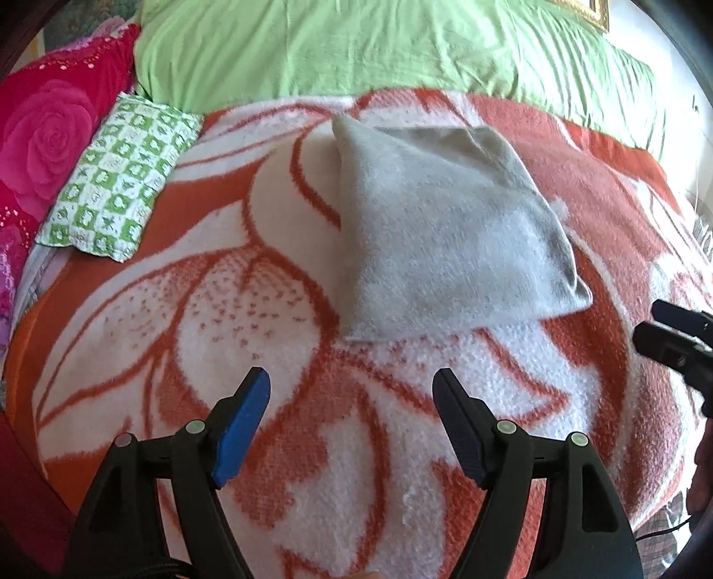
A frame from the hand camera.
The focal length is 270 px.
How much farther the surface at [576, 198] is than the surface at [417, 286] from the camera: 4.8 inches.
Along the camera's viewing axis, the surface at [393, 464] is 6.0 inches out.
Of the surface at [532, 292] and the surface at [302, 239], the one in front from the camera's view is the surface at [532, 292].
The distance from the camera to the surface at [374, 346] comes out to 8.3 inches.
